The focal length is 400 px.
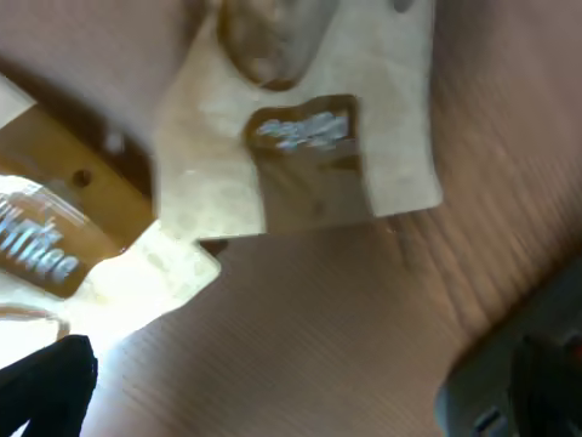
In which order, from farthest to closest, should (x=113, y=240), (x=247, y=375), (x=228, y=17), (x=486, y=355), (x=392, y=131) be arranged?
(x=486, y=355)
(x=247, y=375)
(x=392, y=131)
(x=113, y=240)
(x=228, y=17)

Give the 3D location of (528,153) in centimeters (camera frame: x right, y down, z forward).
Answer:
(15.5, -4.2, 26.0)

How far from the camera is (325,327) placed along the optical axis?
26.0cm

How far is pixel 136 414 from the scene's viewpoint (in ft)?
0.795

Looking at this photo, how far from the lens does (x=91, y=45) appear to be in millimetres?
174

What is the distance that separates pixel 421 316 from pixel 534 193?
0.114 m

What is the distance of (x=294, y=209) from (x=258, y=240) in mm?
51

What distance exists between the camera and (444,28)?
0.217m

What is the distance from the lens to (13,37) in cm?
16.5

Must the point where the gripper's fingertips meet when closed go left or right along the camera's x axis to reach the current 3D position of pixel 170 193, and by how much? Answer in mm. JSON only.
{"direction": "left", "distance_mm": 42}

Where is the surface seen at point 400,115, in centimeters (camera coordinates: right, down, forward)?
(6.2, -5.8, 22.5)

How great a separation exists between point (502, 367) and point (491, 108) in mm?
175

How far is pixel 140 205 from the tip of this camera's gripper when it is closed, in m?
0.112

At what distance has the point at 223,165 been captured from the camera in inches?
6.45

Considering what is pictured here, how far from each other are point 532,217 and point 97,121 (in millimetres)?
281

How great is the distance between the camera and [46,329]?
0.189 meters

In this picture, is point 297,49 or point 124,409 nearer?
point 297,49

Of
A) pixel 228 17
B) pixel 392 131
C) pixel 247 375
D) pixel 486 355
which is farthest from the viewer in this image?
pixel 486 355

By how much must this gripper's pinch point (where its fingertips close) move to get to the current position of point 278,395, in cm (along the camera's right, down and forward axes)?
(-0.5, 8.7, 17.3)

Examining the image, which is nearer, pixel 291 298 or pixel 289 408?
pixel 291 298

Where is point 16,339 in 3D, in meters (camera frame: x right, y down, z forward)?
(-0.135, 0.059, 0.188)

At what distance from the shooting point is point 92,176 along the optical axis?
0.545ft

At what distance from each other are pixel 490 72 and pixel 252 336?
0.214 m

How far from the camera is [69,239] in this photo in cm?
17.0

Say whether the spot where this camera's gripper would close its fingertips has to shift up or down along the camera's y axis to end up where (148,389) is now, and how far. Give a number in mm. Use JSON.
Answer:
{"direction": "down", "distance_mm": 71}

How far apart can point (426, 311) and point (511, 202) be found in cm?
9.4

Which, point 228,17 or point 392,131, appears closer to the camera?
point 228,17
